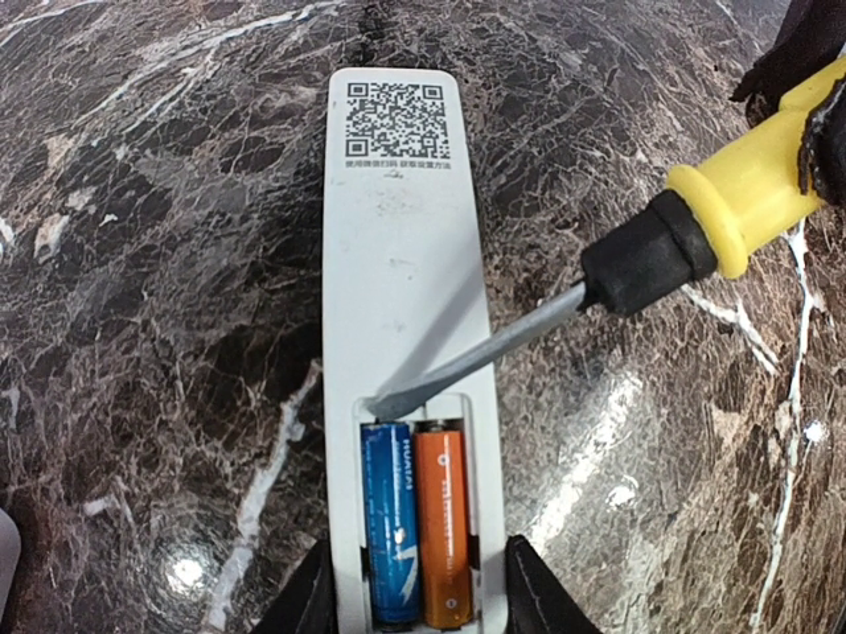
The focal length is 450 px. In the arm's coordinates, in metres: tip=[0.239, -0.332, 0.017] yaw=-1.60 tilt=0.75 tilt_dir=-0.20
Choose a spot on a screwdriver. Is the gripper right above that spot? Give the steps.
Screwdriver: at (730, 205)
Going straight down, the gripper lands at: (422, 558)
Error right in the image ≈ 0.033 m
Error up in the image ≈ 0.052 m
Image right, in the arm's axes = (cos(yaw), sin(yaw)) = (cos(-1.60), sin(-1.60)) = (-0.029, -1.000)
Image up, in the arm's axes = (-sin(yaw), cos(yaw)) = (1.000, -0.029)
Move = error right × image right + error up × image up = 0.033 × (-0.029, -1.000) + 0.052 × (1.000, -0.029) = (0.051, -0.035) m
Goal = tip + move = (0.239, -0.332) + (0.051, -0.035) = (0.290, -0.367) m
Length of the move = √(0.051² + (-0.035)²) = 0.062 m
Lined up (within 0.02 m)? 0.062 ≥ 0.02, so no
